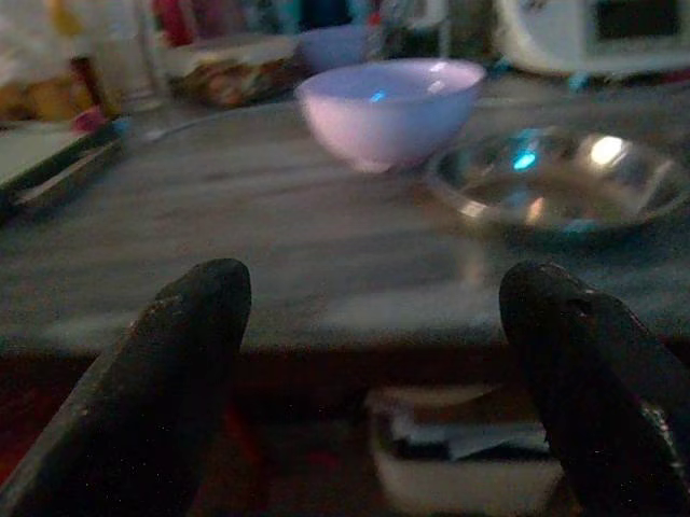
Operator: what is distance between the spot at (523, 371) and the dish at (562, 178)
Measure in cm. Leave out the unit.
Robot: 24.9
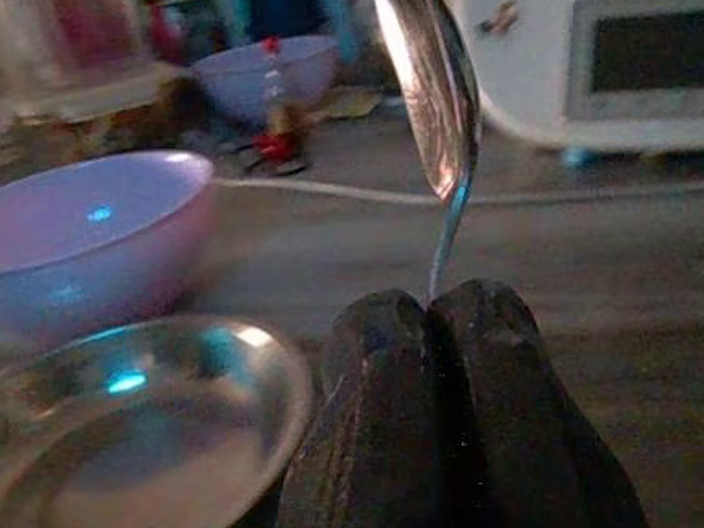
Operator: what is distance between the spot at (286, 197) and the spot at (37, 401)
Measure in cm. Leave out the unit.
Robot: 24.4
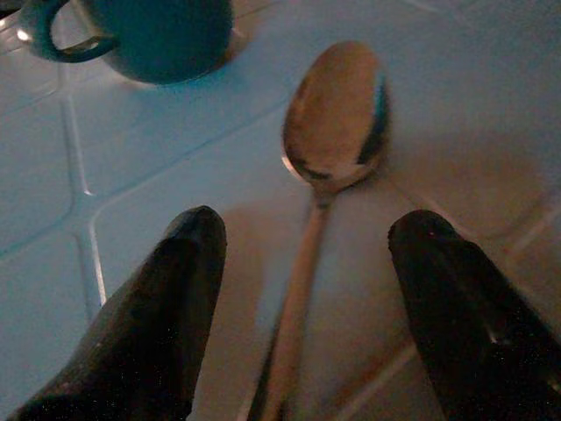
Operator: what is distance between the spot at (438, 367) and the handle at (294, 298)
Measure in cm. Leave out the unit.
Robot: 3.9
